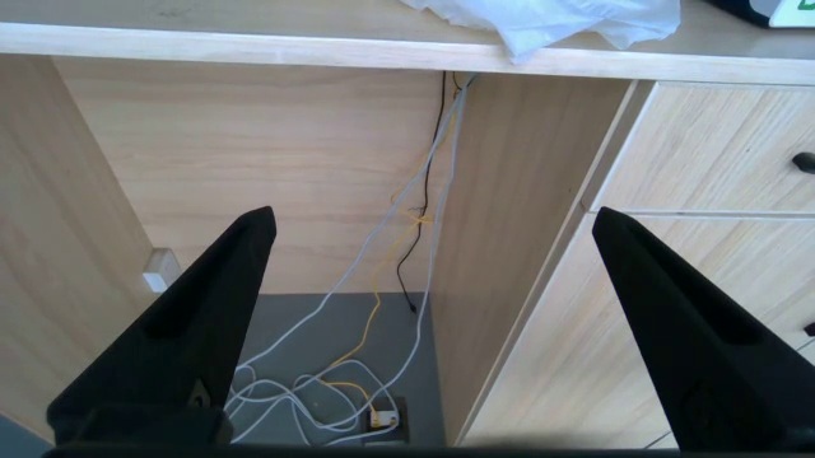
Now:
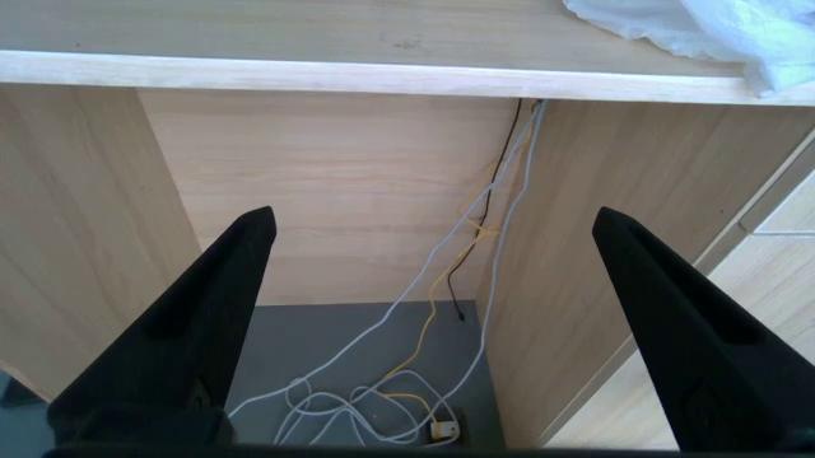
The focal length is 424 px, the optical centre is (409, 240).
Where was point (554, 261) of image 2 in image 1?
[473, 249]
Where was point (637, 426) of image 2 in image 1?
[556, 415]
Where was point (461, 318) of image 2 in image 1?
[413, 310]
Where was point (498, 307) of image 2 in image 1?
[441, 297]
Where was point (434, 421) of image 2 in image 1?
[373, 410]
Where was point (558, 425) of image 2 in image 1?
[474, 414]
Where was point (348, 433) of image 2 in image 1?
[287, 420]
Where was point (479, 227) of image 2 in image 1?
[416, 217]
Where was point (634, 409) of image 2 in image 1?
[545, 396]
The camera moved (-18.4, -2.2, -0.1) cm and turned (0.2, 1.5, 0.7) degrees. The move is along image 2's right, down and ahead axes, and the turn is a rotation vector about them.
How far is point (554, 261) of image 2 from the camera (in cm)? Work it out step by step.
Same point in image 1: (473, 249)
Lens distortion: small
With the camera's turn undone = (473, 249) rotated by (-0.2, -1.5, -0.7) degrees = (462, 250)
Disparity in x = 462 - 554 = -92 px
Pixels from centre = 462 - 409 = 53 px
Depth = (focal length * move right - pixels from centre * move ahead) / disparity = (424 * (-18.4) - 53 * (-0.1)) / (-92) = (-7801.6 - (-5.3)) / (-92) = -7796.3 / (-92) = 84.7 cm
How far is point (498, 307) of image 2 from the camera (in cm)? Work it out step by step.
Same point in image 1: (441, 297)
Lens distortion: small
With the camera's turn undone = (441, 297) rotated by (-0.2, -1.5, -0.7) degrees = (431, 298)
Disparity in x = 431 - 498 = -67 px
Pixels from centre = 431 - 409 = 22 px
Depth = (focal length * move right - pixels from centre * move ahead) / disparity = (424 * (-18.4) - 22 * (-0.1)) / (-67) = (-7801.6 - (-2.2)) / (-67) = -7799.4 / (-67) = 116.4 cm
